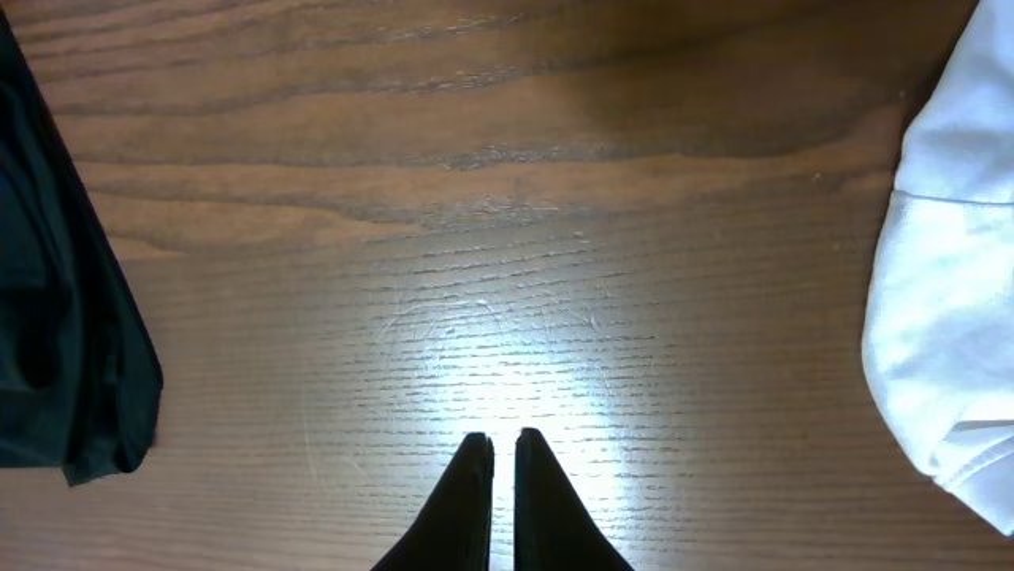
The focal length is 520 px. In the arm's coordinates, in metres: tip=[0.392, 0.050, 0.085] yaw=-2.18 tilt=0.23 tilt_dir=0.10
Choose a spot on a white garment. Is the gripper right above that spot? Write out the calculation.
White garment: at (938, 338)
Going straight down, the gripper lands at: (542, 313)
Error right in the image: about 0.120 m
Error up in the image: about 0.002 m
Image right, in the arm's axes = (cos(yaw), sin(yaw)) = (cos(-2.18), sin(-2.18)) = (-0.572, -0.820)
Image up, in the arm's axes = (-sin(yaw), cos(yaw)) = (0.820, -0.572)
Move = error right * image right + error up * image up = 0.120 * (-0.572, -0.820) + 0.002 * (0.820, -0.572) = (-0.067, -0.100) m
Target = tip + move = (0.392, 0.050) + (-0.067, -0.100) = (0.325, -0.050) m
Length of the move = sqrt((-0.067)^2 + (-0.100)^2) = 0.120 m
Lined up (within 0.02 m)? 0.120 >= 0.02, so no
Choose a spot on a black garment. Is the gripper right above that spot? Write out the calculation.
Black garment: at (80, 364)
Going straight down, the gripper lands at: (542, 313)
Error right in the image: about -0.205 m
Error up in the image: about -0.035 m
Image right, in the arm's axes = (cos(yaw), sin(yaw)) = (cos(-2.18), sin(-2.18)) = (-0.572, -0.820)
Image up, in the arm's axes = (-sin(yaw), cos(yaw)) = (0.820, -0.572)
Move = error right * image right + error up * image up = -0.205 * (-0.572, -0.820) + (-0.035) * (0.820, -0.572) = (0.089, 0.188) m
Target = tip + move = (0.392, 0.050) + (0.089, 0.188) = (0.481, 0.238) m
Length of the move = sqrt(0.089^2 + 0.188^2) = 0.208 m
Lined up (within 0.02 m)? 0.208 >= 0.02, so no
